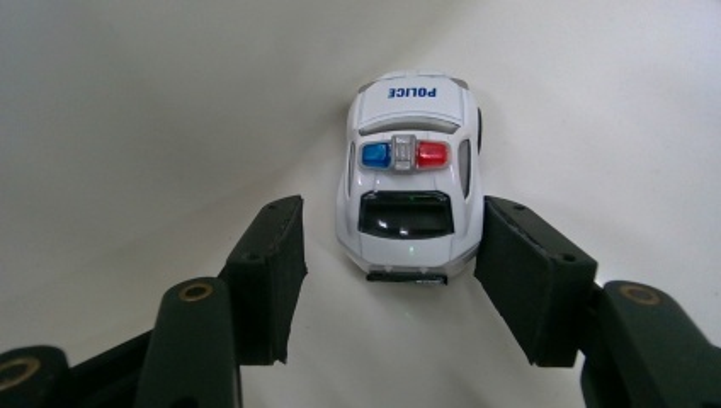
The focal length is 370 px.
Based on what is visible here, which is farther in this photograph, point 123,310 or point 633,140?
point 123,310

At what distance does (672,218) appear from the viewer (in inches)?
4.51

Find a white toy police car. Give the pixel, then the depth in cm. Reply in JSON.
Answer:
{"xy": [412, 170], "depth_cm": 9.1}

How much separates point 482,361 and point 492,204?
0.055 m

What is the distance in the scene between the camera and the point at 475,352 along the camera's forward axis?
0.384 feet

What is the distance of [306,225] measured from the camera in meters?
0.132

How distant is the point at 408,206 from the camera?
9.2 cm

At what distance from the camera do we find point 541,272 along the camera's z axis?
0.227 ft

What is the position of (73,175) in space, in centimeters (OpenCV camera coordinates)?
(-12.4, -1.2, 15.9)

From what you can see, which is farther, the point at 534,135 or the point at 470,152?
the point at 534,135

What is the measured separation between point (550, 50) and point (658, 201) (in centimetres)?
6.2

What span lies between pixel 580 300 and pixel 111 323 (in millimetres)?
158

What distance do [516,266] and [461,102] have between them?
4.3 cm

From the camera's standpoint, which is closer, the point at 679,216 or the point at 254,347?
the point at 254,347

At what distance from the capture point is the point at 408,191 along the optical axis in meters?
0.092

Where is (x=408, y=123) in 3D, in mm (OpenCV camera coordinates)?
(13, -21, 95)

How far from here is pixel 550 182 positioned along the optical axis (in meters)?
0.122

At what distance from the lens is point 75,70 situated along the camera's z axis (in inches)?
6.38
